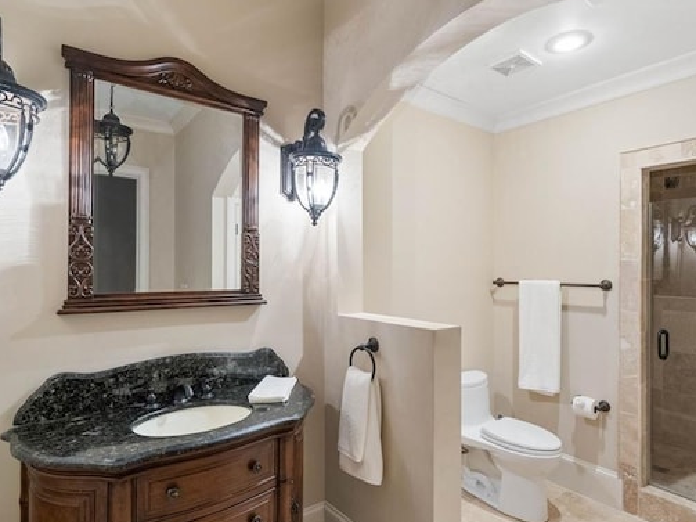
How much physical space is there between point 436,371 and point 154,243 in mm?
1204

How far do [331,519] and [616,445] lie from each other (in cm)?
175

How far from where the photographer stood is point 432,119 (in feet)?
9.19

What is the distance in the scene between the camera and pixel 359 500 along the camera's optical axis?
1890 mm

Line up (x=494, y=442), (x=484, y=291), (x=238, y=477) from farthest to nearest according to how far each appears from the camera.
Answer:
(x=484, y=291) > (x=494, y=442) > (x=238, y=477)

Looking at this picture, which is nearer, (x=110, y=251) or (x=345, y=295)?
(x=110, y=251)

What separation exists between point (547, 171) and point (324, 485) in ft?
7.98

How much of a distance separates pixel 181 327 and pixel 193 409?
337mm

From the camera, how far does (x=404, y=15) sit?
165cm

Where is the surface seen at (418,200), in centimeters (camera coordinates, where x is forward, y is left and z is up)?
(271, -47, 40)

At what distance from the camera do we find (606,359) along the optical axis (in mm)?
2457

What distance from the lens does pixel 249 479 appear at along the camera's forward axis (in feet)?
4.55

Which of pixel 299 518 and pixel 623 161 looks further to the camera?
pixel 623 161

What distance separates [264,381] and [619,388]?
6.87ft

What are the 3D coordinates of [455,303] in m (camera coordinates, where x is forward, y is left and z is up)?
(2.89, -0.77, -0.31)

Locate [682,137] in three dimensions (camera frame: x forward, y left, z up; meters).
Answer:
(2.17, -1.82, 0.67)

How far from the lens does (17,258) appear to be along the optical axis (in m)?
1.42

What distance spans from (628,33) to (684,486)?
255 cm

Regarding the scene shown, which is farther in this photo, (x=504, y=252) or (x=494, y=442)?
(x=504, y=252)

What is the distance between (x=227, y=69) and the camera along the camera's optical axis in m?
1.88

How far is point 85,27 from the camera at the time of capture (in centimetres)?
156

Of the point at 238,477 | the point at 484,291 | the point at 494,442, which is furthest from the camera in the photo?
the point at 484,291

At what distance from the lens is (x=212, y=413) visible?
160 centimetres
